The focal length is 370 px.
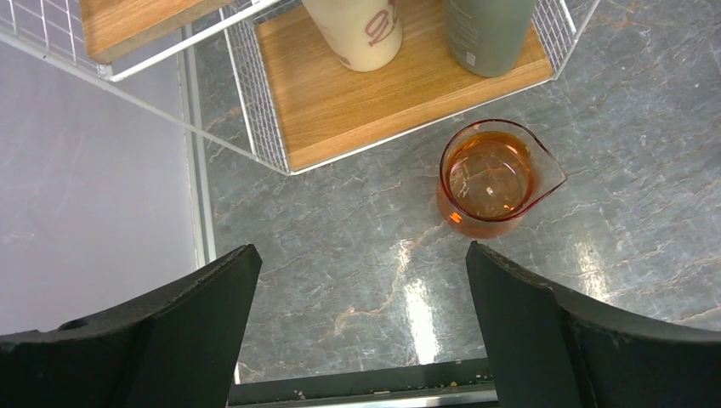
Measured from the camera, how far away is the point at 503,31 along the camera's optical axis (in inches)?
11.41

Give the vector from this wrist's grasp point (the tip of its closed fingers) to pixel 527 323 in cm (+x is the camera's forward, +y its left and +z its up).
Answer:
(-5.5, -4.4, -1.2)

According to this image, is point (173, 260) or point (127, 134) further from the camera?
point (173, 260)

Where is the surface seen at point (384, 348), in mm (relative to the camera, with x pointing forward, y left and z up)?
(382, -19, -150)

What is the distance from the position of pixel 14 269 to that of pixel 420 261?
346 millimetres

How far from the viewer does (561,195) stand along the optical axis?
0.356m

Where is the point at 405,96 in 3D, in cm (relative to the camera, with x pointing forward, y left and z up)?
(39.3, -4.2, 11.6)

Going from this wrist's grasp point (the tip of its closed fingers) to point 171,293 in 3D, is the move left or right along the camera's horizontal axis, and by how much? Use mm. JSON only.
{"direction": "left", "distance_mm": 48}

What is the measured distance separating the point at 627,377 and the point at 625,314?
0.025m

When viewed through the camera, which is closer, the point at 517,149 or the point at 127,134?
the point at 517,149

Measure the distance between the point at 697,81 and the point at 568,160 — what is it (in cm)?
13.3

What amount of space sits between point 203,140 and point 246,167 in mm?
72

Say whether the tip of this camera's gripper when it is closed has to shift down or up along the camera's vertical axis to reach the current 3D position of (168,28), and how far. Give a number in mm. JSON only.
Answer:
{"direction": "up", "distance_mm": 107}

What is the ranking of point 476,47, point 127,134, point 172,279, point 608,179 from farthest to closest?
point 172,279, point 127,134, point 608,179, point 476,47

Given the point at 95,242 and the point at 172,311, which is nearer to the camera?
the point at 172,311

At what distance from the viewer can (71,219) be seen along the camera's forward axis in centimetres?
33.7

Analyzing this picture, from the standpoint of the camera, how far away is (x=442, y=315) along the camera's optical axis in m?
0.372

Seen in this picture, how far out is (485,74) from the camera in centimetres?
36.3

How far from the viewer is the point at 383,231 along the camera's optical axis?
1.294ft

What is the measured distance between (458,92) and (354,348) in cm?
29.1

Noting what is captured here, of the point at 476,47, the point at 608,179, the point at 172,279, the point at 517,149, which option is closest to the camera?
the point at 517,149

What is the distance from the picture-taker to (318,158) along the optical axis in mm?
411

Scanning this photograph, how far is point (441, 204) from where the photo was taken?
0.358 meters

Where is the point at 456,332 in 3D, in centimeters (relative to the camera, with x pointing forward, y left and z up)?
(36.7, -9.0, -12.8)

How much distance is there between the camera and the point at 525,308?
9.6 centimetres

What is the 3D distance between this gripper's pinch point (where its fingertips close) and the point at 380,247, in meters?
0.247

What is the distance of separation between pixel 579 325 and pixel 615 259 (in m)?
0.329
